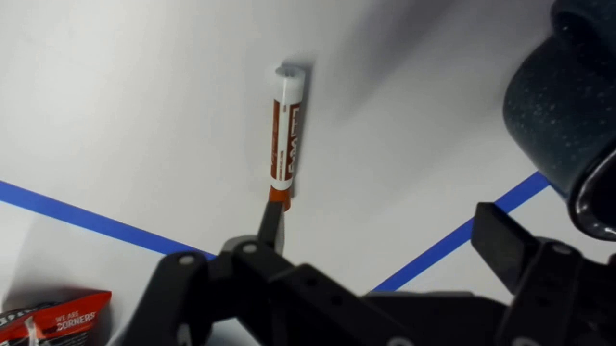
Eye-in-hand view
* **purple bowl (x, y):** not found
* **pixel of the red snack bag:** 72,320
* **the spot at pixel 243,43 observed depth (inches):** 8.3
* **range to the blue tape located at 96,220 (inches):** 12.0
